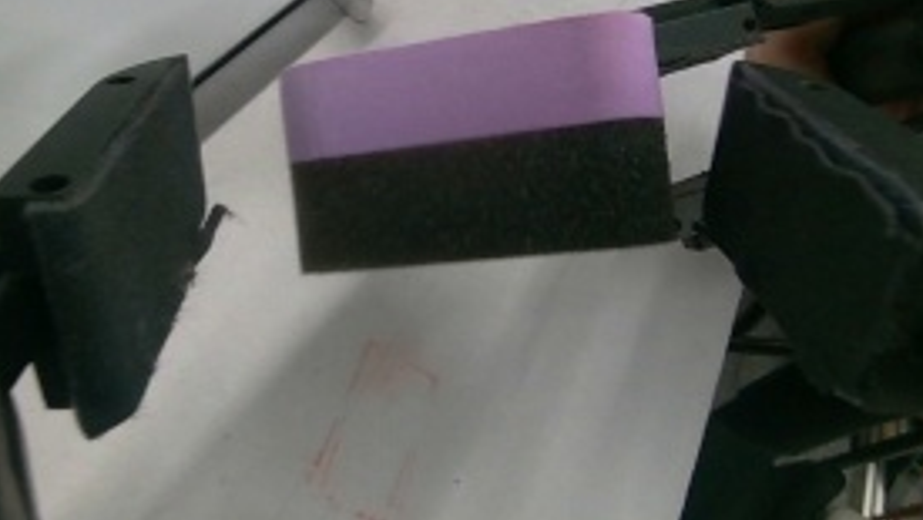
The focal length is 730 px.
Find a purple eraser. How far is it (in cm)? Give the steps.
Location: (481, 145)
Edges: (463, 33), (490, 256)
Apparent size = sqrt((490 - 463)^2 + (256 - 33)^2) = 225 px
Physical size: about 3.1 cm
Distance = focal length * physical size / apparent size = 730 * 3.1 / 225 = 10.1 cm
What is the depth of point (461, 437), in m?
0.21
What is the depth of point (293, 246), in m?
0.21
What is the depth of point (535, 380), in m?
0.23
